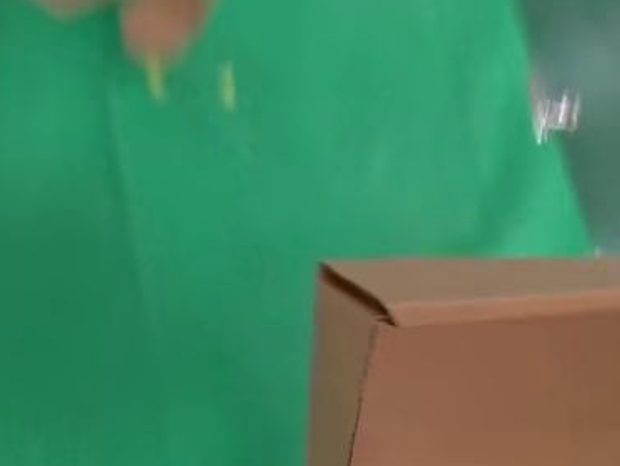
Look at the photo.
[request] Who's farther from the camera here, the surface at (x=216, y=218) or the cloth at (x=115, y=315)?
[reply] the surface at (x=216, y=218)
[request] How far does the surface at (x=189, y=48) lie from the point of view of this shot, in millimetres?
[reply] about 476 millimetres
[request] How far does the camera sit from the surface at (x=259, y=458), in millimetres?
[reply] about 365 millimetres
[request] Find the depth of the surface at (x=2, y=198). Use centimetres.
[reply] about 35.9 centimetres
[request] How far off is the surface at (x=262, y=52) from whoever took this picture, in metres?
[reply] about 0.511 metres
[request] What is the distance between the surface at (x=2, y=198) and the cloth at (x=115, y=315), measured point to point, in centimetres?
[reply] about 8.8 centimetres
